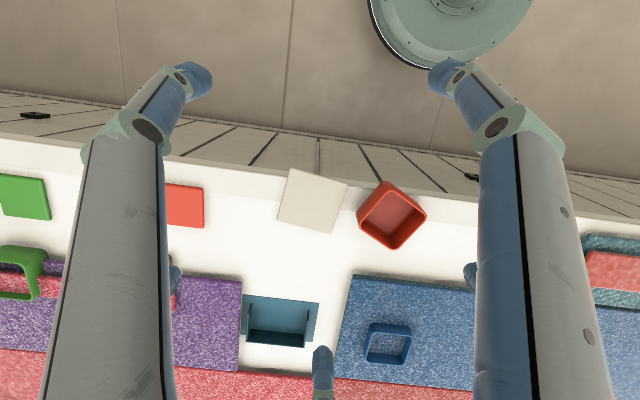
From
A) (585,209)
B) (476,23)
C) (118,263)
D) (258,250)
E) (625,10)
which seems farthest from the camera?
(625,10)

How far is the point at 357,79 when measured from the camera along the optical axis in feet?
3.546

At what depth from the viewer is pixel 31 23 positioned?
1016 mm

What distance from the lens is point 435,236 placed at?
1.452ft

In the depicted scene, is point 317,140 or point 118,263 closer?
point 118,263

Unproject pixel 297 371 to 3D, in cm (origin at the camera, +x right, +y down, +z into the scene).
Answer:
(-4.3, 32.6, 55.2)

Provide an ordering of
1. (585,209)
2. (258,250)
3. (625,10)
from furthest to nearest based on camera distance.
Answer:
1. (625,10)
2. (585,209)
3. (258,250)

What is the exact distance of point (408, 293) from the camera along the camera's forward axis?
45.5cm

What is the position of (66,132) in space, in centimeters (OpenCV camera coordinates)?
(-59.1, -15.7, 67.7)

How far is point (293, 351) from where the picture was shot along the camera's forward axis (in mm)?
532

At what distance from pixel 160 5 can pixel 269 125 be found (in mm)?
531

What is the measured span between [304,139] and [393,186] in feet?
2.219

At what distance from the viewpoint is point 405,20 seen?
2.549 feet

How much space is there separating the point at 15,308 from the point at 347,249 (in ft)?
1.810

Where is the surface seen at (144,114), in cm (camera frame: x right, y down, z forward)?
(-4.5, -2.2, 7.4)

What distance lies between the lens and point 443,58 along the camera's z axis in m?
0.816

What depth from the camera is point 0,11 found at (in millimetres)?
1003

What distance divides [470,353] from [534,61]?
108.1cm

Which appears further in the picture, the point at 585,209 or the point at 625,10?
the point at 625,10

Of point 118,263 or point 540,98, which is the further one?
point 540,98

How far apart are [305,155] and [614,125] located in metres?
1.255

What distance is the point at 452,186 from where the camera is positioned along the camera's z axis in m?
0.719

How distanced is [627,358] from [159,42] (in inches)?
58.59
